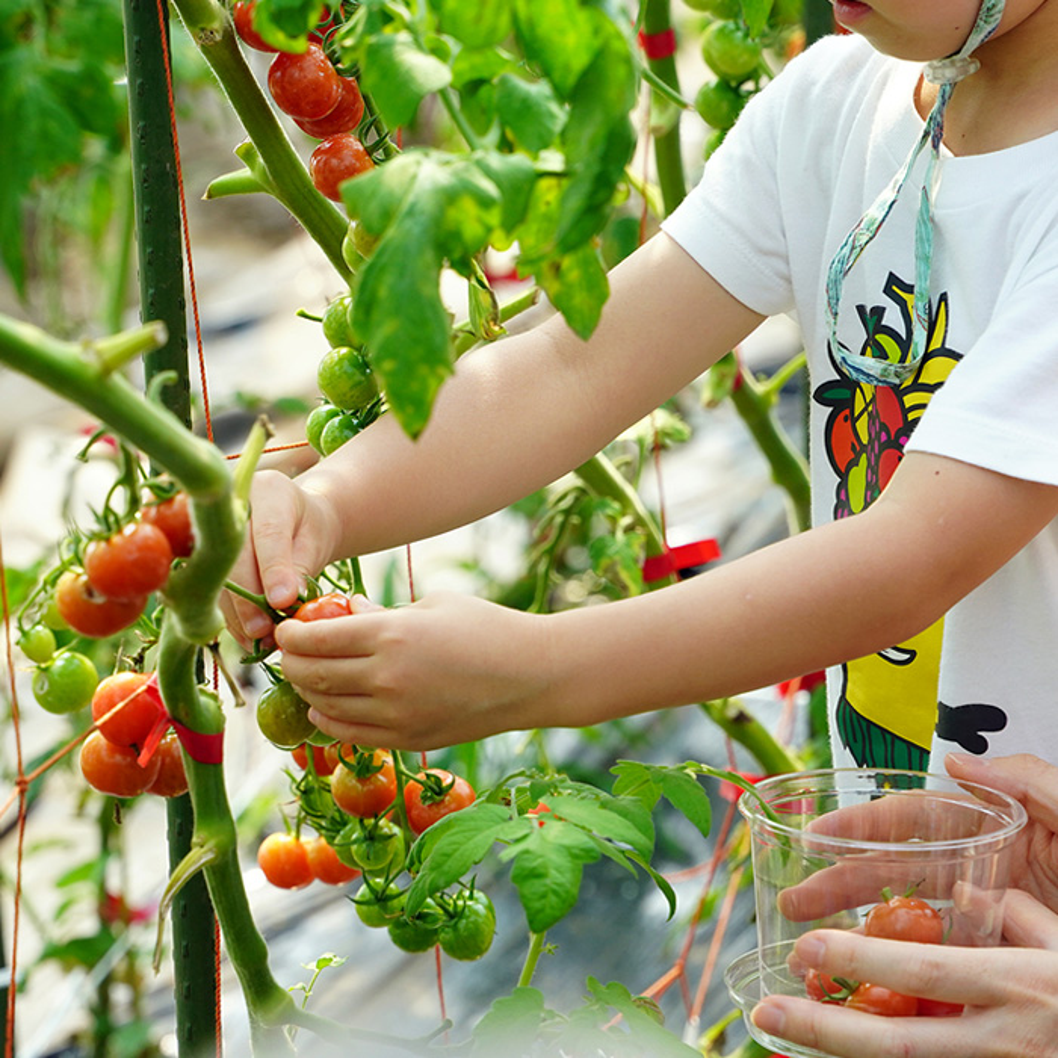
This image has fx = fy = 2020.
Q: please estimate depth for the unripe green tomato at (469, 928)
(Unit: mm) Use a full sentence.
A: The unripe green tomato at (469, 928) is at a depth of 793 mm.
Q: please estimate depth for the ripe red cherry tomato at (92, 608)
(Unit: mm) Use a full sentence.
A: The ripe red cherry tomato at (92, 608) is at a depth of 623 mm.
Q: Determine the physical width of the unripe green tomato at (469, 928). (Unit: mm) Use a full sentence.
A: The unripe green tomato at (469, 928) is approximately 27 mm in width.
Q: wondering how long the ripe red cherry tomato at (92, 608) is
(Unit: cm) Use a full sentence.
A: In real life, the ripe red cherry tomato at (92, 608) is about 2.6 cm long.
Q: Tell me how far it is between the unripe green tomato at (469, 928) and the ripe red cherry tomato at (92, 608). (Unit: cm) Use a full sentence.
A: Going straight from the unripe green tomato at (469, 928) to the ripe red cherry tomato at (92, 608) covers 24.2 cm.
